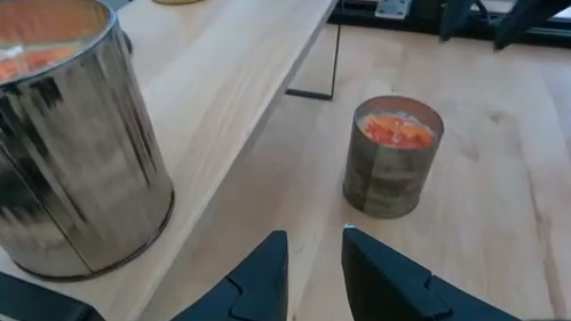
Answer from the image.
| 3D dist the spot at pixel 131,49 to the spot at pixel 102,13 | 177 mm |
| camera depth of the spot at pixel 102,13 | 133 mm |
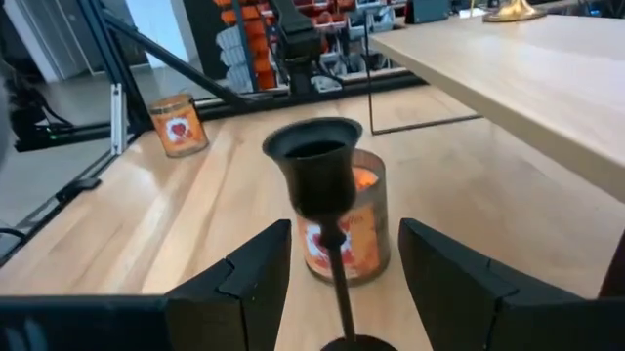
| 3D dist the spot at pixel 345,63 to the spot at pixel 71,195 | 2053 mm |
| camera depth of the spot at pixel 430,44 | 317 mm |
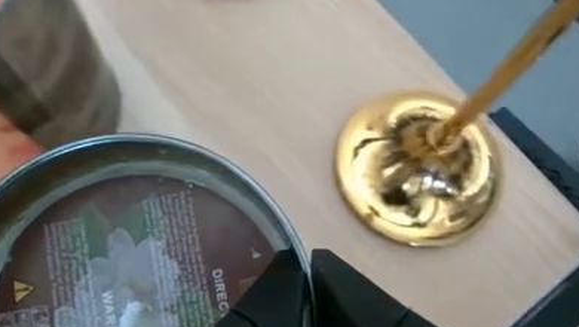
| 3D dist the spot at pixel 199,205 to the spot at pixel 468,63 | 1441 mm |
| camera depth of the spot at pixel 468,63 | 1434 mm |
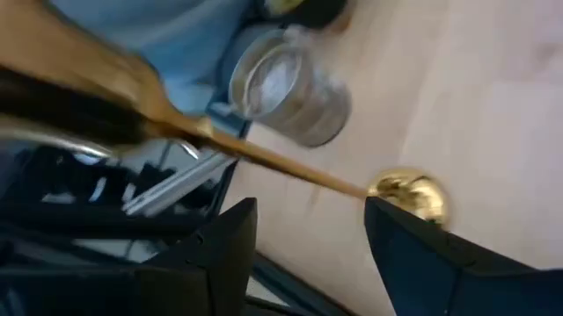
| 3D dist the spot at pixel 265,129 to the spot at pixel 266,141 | 17 mm |
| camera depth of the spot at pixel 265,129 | 347 mm |
